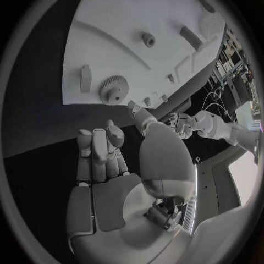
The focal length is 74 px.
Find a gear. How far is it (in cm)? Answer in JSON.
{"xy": [114, 88], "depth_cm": 12.4}
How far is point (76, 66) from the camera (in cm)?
7.0
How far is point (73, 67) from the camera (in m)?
0.069
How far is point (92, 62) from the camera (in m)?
0.079
